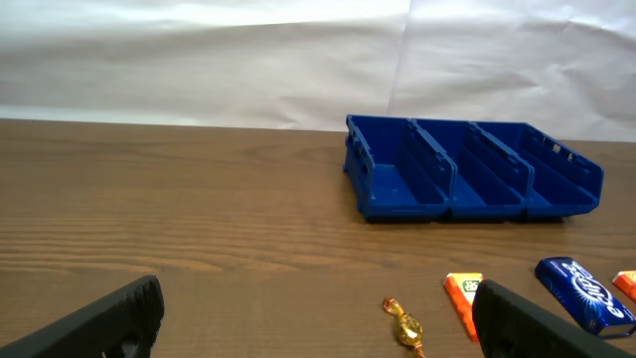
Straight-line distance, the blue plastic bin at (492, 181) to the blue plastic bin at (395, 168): 0.135 m.
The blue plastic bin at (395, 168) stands 0.082 m high.
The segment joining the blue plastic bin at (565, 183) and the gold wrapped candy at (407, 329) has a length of 0.327 m.
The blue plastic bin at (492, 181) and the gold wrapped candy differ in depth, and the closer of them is the gold wrapped candy.
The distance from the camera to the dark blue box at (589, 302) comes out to 0.281 m.
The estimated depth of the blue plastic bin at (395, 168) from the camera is 0.501 m.
